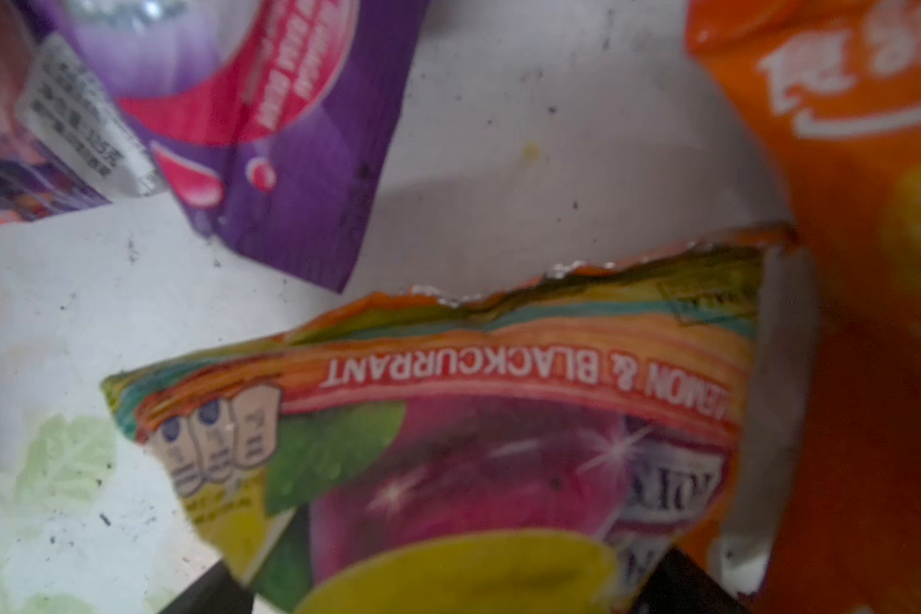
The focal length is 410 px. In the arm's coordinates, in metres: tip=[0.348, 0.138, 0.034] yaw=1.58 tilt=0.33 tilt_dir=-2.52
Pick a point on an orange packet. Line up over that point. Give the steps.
Orange packet: pixel (918, 271)
Going straight down, the gripper lands at: (460, 513)
Gap right in the image ≈ 0.060 m
Gap up in the image ≈ 0.065 m
Image right, in the arm's axes = (cos(yaw), sin(yaw)) = (cos(1.58), sin(1.58)) = (-0.009, 1.000)
Image up, in the arm's axes = (-sin(yaw), cos(yaw)) = (-1.000, -0.009)
Move = gap right × image right + gap up × image up = 0.060 × (-0.009, 1.000) + 0.065 × (-1.000, -0.009) = (-0.066, 0.059) m
New position = tip + move = (0.348, 0.138) + (-0.066, 0.059) = (0.282, 0.197) m
Length of the move = √((-0.066)² + 0.059²) = 0.089 m
Lined up already (within 0.02 m)? 0.089 ≥ 0.02, so no
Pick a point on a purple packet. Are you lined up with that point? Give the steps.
Purple packet: pixel (290, 144)
Going straight down, the gripper lands at: (460, 513)
Gap right in the image ≈ -0.016 m
Gap up in the image ≈ 0.081 m
Image right, in the arm's axes = (cos(yaw), sin(yaw)) = (cos(1.58), sin(1.58)) = (-0.009, 1.000)
Image up, in the arm's axes = (-sin(yaw), cos(yaw)) = (-1.000, -0.009)
Move = gap right × image right + gap up × image up = -0.016 × (-0.009, 1.000) + 0.081 × (-1.000, -0.009) = (-0.081, -0.017) m
New position = tip + move = (0.348, 0.138) + (-0.081, -0.017) = (0.267, 0.121) m
Length of the move = √((-0.081)² + (-0.017)²) = 0.083 m
Lined up (within 0.02 m)? 0.083 ≥ 0.02, so no
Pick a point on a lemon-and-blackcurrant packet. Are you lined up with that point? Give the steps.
Lemon-and-blackcurrant packet: pixel (479, 447)
Going straight down, the gripper lands at: (460, 513)
Gap right in the image ≈ 0.011 m
Gap up in the image ≈ 0.044 m
Image right, in the arm's axes = (cos(yaw), sin(yaw)) = (cos(1.58), sin(1.58)) = (-0.009, 1.000)
Image up, in the arm's axes = (-sin(yaw), cos(yaw)) = (-1.000, -0.009)
Move = gap right × image right + gap up × image up = 0.011 × (-0.009, 1.000) + 0.044 × (-1.000, -0.009) = (-0.044, 0.011) m
New position = tip + move = (0.348, 0.138) + (-0.044, 0.011) = (0.304, 0.149) m
Length of the move = √((-0.044)² + 0.011²) = 0.045 m
Lined up (within 0.02 m)? 0.045 ≥ 0.02, so no
